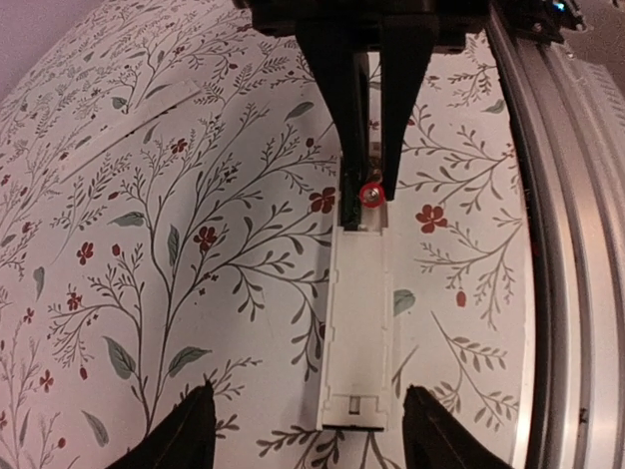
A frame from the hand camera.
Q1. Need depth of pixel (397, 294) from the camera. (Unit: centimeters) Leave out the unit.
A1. 16.6

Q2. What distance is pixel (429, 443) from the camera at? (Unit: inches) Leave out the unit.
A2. 2.8

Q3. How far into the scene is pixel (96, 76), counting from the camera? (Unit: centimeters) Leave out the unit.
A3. 32.6

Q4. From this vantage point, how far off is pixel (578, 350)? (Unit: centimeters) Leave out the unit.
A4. 13.6

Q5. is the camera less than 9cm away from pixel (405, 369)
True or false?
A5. False.

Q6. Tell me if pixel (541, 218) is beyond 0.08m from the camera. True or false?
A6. True.

